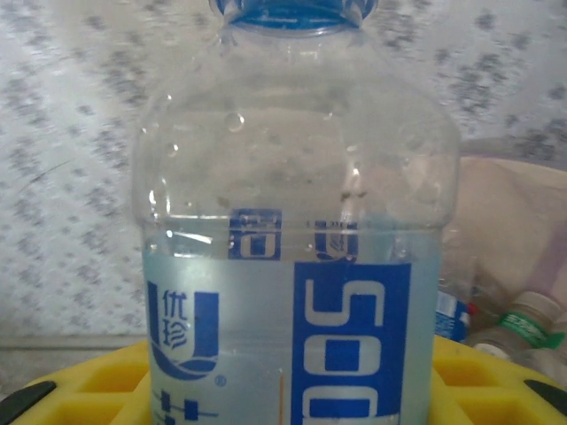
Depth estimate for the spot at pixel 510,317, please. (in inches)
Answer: Roughly 12.3 inches.
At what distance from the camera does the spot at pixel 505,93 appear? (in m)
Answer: 0.273 meters from the camera.
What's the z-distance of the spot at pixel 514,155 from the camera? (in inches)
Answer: I'd say 12.1 inches.
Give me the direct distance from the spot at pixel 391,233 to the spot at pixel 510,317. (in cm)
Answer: roughly 31.7 centimeters
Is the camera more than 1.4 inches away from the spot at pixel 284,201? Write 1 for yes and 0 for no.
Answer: 1
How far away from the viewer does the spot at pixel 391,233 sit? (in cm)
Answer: 7.2 centimeters or so.
